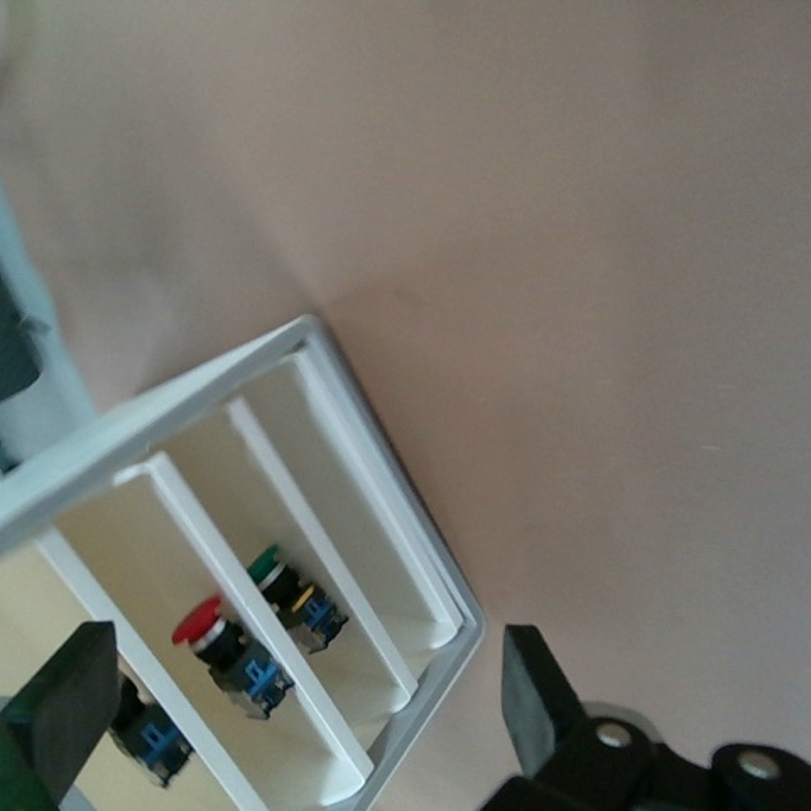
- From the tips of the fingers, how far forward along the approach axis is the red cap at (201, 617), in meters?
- Something like 0.237 m.
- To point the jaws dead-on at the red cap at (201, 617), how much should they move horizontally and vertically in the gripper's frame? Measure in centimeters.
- Move the gripper 8.4 cm to the left and 8.7 cm down.
